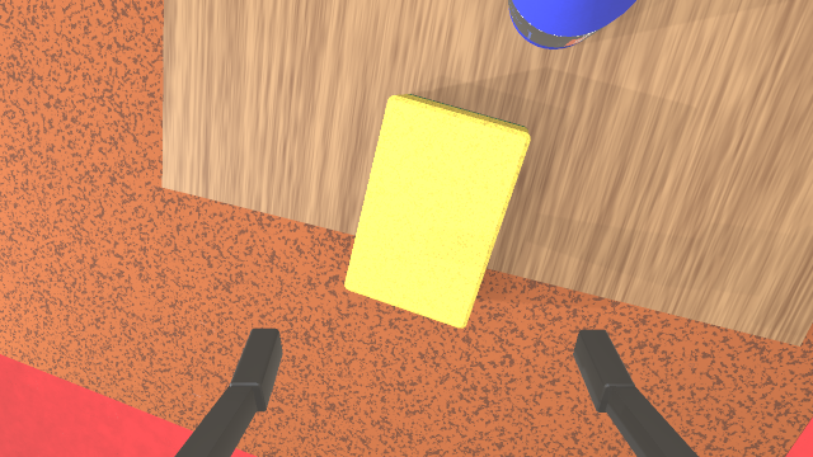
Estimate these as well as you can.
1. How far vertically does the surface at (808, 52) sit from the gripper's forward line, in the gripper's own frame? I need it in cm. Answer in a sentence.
Jog 7.9 centimetres up.
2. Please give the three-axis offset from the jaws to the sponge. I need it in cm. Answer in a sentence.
Go 0.6 centimetres to the right, 1.2 centimetres up and 8.0 centimetres forward.
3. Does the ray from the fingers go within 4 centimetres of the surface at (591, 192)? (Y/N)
N
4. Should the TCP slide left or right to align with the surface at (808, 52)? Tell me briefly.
The surface at (808, 52)? right.
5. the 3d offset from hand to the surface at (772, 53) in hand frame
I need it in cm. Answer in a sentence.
The fingertips need to go 15.8 centimetres to the right, 7.8 centimetres up and 10.0 centimetres forward.
